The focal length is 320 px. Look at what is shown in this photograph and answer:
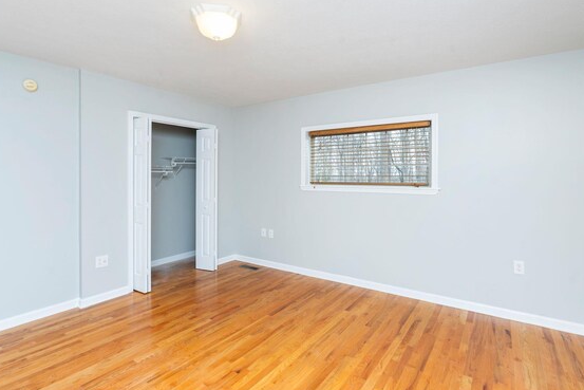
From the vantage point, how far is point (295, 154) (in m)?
4.37

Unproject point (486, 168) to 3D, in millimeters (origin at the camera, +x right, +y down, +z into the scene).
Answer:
(1832, -251, 3061)

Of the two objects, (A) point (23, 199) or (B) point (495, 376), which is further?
(A) point (23, 199)

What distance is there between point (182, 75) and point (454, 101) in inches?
110

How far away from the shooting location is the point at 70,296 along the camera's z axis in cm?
321

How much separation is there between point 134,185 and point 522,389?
3.80m

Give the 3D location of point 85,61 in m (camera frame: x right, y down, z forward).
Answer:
(-1.91, -1.23, 2.95)

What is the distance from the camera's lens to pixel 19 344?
8.38 ft

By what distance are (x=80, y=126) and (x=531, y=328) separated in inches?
180

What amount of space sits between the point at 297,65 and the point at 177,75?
1283 millimetres

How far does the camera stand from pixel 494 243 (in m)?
3.06

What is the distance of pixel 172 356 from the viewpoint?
2.37m

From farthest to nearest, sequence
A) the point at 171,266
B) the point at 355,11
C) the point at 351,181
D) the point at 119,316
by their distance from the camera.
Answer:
the point at 171,266, the point at 351,181, the point at 119,316, the point at 355,11

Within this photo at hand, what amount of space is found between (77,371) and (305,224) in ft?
9.14

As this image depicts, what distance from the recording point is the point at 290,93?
411cm

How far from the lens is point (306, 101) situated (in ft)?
13.9

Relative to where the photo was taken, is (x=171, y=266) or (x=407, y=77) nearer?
(x=407, y=77)

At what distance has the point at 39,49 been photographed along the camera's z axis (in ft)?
8.69

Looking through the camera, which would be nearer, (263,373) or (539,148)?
(263,373)

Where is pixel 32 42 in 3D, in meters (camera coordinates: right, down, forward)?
(-2.06, -1.20, 2.52)

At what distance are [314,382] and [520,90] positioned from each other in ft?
9.71

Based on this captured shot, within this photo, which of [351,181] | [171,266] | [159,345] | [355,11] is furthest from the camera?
[171,266]

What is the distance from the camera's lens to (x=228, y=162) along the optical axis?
490cm
